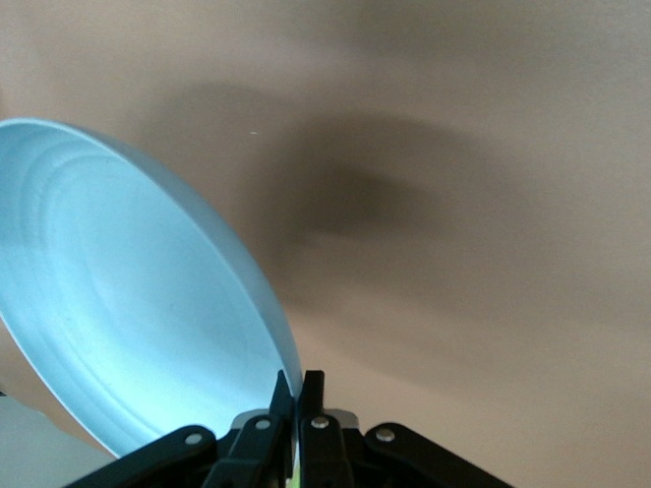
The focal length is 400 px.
the blue plate seen at (122, 304) depth estimate: 195mm
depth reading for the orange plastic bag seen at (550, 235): not in the image
